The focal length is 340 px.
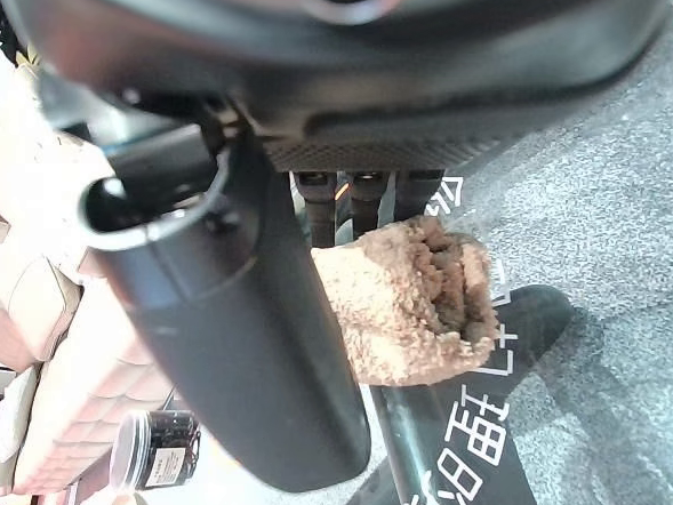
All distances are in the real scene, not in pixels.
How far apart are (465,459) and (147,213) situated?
0.162 m

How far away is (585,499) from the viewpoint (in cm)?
37.5

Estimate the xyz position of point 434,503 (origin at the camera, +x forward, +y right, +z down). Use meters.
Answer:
(0.155, 0.045, 0.116)

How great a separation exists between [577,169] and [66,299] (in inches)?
56.32

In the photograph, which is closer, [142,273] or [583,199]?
[142,273]

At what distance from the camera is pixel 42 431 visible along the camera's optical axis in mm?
1038

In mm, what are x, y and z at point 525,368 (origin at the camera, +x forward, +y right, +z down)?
(145, 80, 49)

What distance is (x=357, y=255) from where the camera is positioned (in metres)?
0.143

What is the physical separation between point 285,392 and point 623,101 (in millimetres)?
652

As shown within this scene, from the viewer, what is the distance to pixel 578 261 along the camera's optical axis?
48.8cm

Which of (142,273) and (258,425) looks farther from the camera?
(258,425)

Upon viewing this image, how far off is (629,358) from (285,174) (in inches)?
19.73

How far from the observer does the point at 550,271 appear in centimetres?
51.1

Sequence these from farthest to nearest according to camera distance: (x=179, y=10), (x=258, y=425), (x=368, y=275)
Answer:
(x=368, y=275), (x=258, y=425), (x=179, y=10)

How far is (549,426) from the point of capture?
422 millimetres

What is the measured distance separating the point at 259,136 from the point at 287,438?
0.205ft

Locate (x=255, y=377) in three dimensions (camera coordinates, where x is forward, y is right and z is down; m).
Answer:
(0.063, -0.015, 0.023)

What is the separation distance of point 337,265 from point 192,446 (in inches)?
11.94

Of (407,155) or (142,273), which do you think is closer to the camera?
(142,273)

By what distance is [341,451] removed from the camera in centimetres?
8.3

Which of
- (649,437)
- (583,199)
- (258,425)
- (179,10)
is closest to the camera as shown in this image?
(179,10)

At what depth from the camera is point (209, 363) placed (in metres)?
0.059

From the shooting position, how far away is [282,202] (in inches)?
2.45
